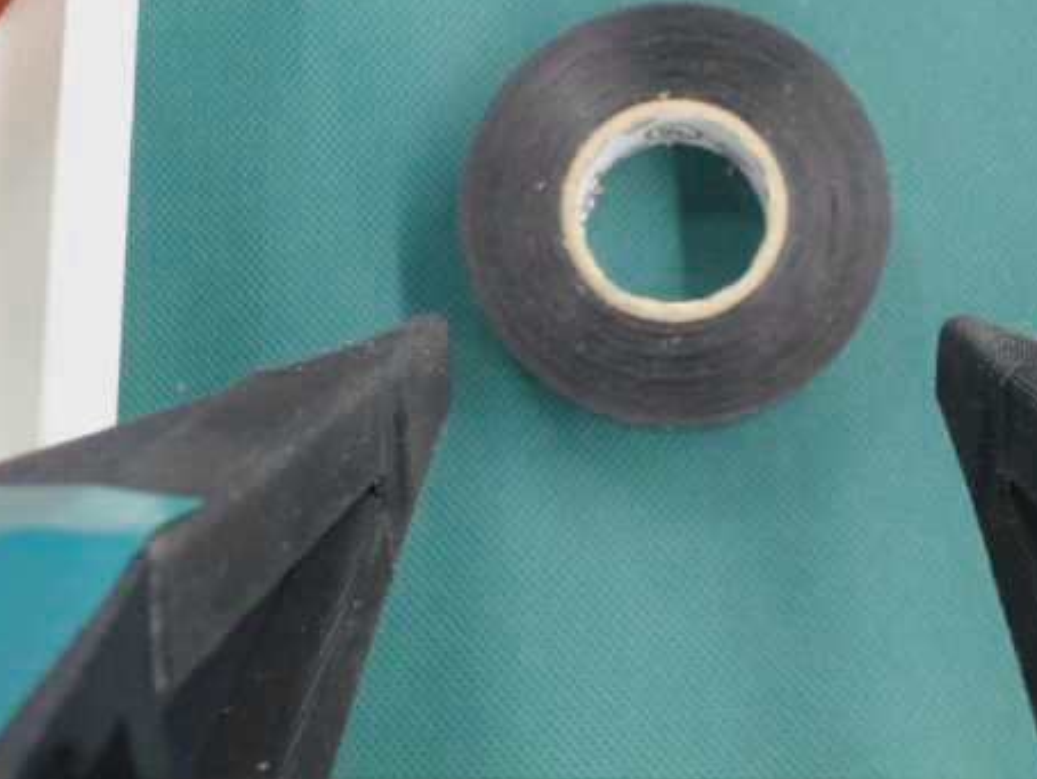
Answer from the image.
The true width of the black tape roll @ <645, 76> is 2.7 in.
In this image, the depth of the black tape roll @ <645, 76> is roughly 9.4 in.
